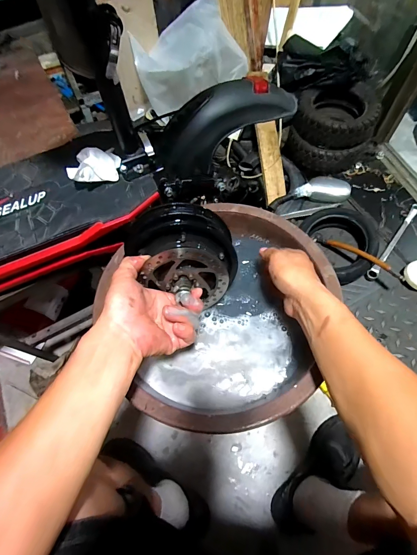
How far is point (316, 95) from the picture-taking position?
0.985 m

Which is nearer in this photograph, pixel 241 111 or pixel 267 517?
pixel 241 111

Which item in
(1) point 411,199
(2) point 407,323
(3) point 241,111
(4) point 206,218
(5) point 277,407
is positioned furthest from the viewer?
(1) point 411,199

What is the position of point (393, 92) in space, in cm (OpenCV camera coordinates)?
(57.7, -57.7, 95.5)

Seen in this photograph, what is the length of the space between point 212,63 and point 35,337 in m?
0.971

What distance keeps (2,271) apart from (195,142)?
0.394 meters

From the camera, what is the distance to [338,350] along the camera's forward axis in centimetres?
34.1

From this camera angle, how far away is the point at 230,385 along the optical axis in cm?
46.6

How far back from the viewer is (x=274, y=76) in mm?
1042

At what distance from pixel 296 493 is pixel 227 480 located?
0.172 meters

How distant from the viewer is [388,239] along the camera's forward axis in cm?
92.2

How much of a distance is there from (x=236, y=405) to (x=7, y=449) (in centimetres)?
28.7

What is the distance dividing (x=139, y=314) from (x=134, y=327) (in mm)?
20

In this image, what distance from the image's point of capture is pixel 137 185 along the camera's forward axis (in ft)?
1.786

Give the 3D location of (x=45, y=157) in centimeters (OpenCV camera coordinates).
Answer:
(-30.9, -22.8, 58.2)

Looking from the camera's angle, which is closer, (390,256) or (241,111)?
(241,111)

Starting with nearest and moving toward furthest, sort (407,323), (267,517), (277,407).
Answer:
(277,407)
(267,517)
(407,323)

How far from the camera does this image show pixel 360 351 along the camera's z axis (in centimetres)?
32.2

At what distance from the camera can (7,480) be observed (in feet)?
0.871

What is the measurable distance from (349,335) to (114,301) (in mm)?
269

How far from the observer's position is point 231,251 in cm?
47.5

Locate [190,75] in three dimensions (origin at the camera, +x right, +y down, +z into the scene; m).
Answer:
(-0.058, -0.660, 0.997)

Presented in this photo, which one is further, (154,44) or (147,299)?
(154,44)
